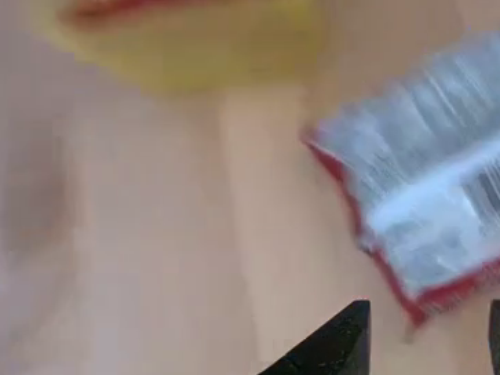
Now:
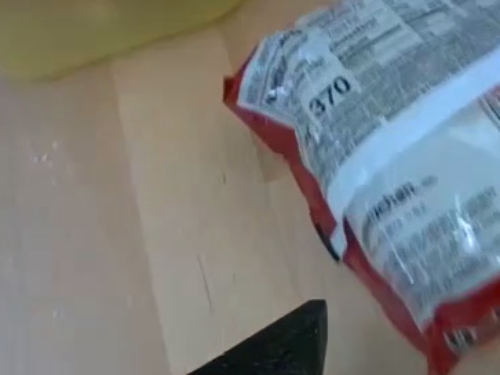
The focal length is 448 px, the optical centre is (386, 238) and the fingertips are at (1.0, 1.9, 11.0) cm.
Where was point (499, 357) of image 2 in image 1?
[452, 321]
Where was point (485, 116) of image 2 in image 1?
[460, 185]
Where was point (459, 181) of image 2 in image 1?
[440, 221]
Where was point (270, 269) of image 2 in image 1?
[320, 249]
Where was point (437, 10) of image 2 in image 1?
[444, 113]
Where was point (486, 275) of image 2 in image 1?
[448, 276]
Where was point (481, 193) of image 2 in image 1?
[451, 230]
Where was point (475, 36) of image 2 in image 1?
[463, 135]
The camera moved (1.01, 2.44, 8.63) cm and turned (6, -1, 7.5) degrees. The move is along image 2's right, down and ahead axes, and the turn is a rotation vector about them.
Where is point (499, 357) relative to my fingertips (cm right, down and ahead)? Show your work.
Match in image 1: (452, 321)
Lens distortion: small
With the camera's turn undone = (452, 321) rotated by (-6, 1, -7.5) degrees = (475, 361)
Parallax in x = 475 - 499 = -24 px
Pixels from centre = 475 - 386 = 89 px
Depth = (focal length × move right - pixels from centre × move ahead) / parallax = (448 × 1.01 - 89 × 8.63) / (-24) = (452.48 - 768.07) / (-24) = -315.59 / (-24) = 13.1 cm
Right of the camera = (x - centre x) × depth / focal length = (499 - 386) × 13.1 / 448 = 3.3 cm
Down from the camera = (y - centre y) × depth / focal length = (357 - 238) × 13.1 / 448 = 3.5 cm
Offset = (right, down, depth) - fingertips = (3.3, 3.5, 13.1) - (1.0, 1.9, 11.0) = (2.3, 1.6, 2.1) cm
Between the fingers? no
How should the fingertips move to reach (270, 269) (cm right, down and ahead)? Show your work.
Match in image 1: (320, 249)
Lens distortion: small
With the camera's turn undone = (320, 249) rotated by (-6, 1, -7.5) degrees = (332, 304)
Parallax in x = 332 - 270 = 62 px
Pixels from centre = 332 - 386 = -54 px
Depth = (focal length × move right - pixels from centre × move ahead) / parallax = (448 × 1.01 - (-54) × 8.63) / 62 = (452.48 - (-466.02)) / 62 = 918.5 / 62 = 14.8 cm
Right of the camera = (x - centre x) × depth / focal length = (270 - 386) × 14.8 / 448 = -3.8 cm
Down from the camera = (y - centre y) × depth / focal length = (269 - 238) × 14.8 / 448 = 1.0 cm
Offset = (right, down, depth) - fingertips = (-3.8, 1.0, 14.8) - (1.0, 1.9, 11.0) = (-4.8, -0.9, 3.8) cm
Between the fingers? no
